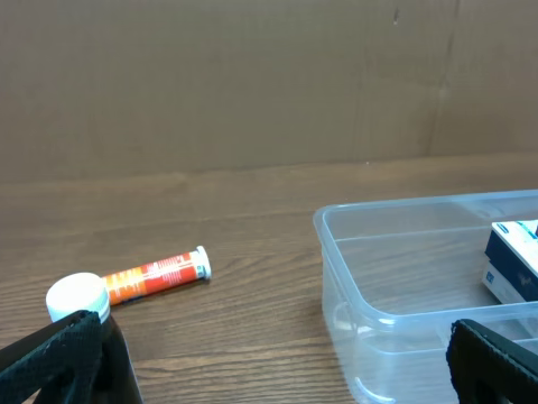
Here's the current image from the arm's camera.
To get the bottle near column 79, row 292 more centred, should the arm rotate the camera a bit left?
yes
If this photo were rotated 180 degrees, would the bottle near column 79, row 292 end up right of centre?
yes
